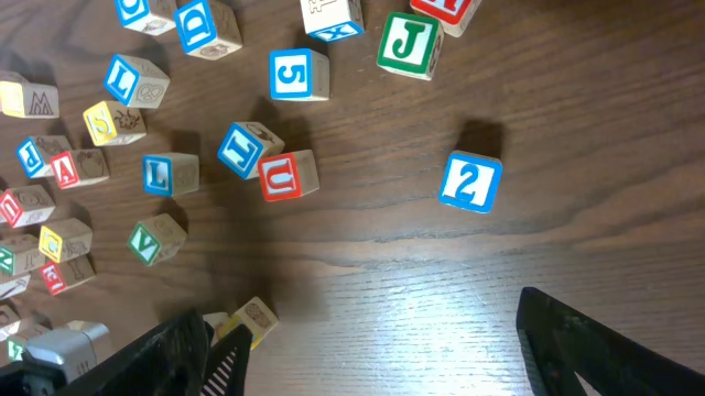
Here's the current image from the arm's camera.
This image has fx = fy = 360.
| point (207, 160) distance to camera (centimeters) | 29.9 |
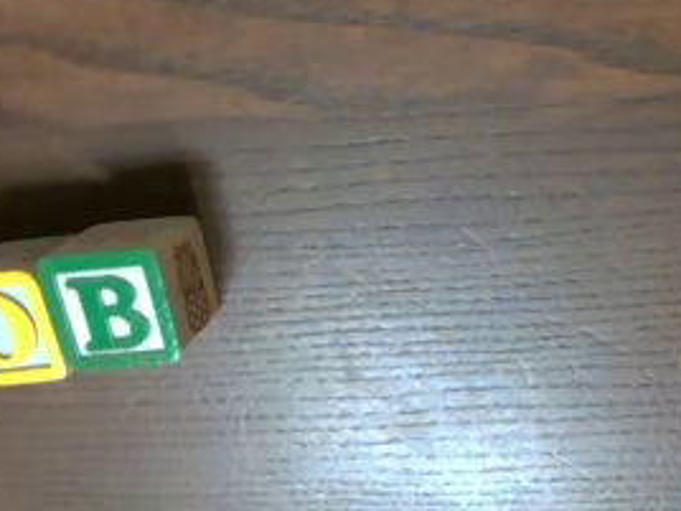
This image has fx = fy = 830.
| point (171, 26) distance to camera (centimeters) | 22.1 |
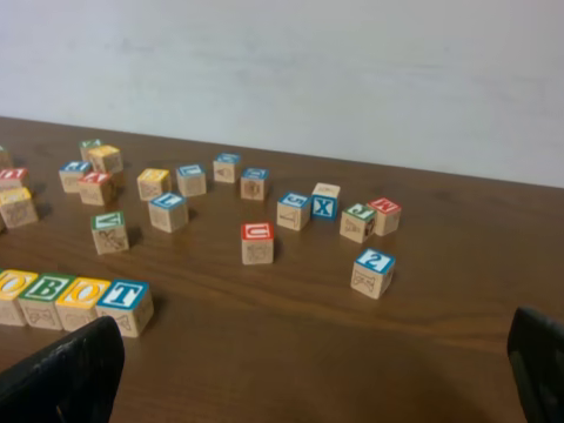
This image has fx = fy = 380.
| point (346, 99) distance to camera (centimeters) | 57.0 |
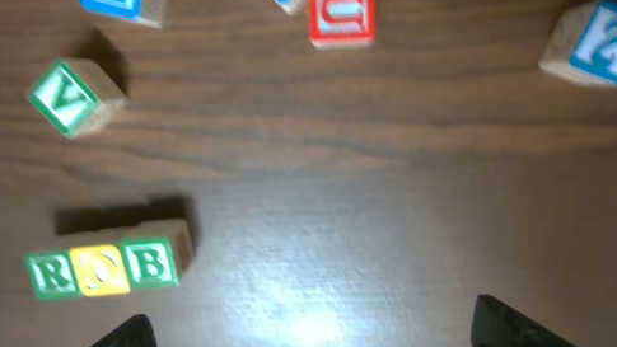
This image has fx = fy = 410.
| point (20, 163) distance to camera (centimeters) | 25.3 |
